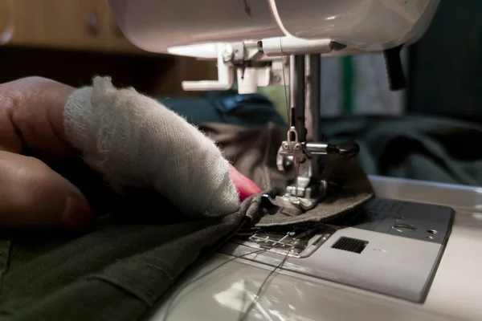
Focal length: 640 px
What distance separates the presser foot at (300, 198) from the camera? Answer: 25.5 cm
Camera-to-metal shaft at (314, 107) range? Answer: 25.8 cm
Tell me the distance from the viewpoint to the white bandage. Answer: 22.4 cm
